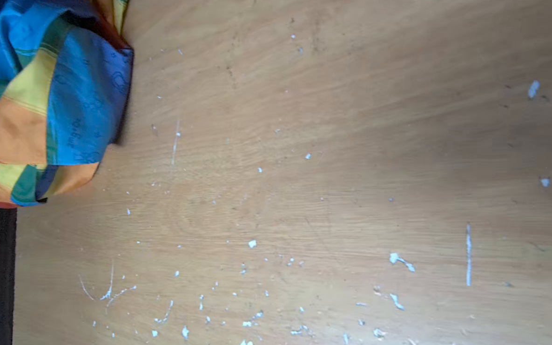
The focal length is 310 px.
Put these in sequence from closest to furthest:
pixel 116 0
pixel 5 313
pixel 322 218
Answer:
pixel 322 218 < pixel 116 0 < pixel 5 313

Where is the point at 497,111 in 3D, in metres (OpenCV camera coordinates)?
(0.120, -0.030, 0.160)

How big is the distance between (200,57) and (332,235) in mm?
212

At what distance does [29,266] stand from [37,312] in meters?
0.076

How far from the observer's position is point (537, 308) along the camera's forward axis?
0.137 metres

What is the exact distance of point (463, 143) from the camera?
0.168m

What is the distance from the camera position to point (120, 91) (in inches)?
15.34

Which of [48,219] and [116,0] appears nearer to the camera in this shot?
[116,0]

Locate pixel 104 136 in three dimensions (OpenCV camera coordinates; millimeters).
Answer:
(-190, -36, 378)

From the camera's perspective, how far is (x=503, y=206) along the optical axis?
152 millimetres

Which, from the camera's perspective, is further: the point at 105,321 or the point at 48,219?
the point at 48,219

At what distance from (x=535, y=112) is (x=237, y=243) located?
218mm

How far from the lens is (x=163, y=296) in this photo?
320 millimetres

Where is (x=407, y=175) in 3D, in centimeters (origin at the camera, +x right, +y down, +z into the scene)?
(8.2, 0.2, 18.6)

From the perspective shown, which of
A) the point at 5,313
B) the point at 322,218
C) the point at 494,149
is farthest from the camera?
the point at 5,313

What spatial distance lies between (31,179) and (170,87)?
18.8cm

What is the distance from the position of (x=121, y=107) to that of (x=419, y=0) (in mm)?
332

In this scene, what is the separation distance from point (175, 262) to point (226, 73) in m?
0.177

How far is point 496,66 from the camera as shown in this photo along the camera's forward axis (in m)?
0.164

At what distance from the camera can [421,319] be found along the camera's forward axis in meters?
0.169

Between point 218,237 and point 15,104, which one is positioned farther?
point 15,104

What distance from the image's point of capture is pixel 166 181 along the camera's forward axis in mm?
336

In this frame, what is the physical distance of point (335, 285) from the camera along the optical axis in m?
0.205
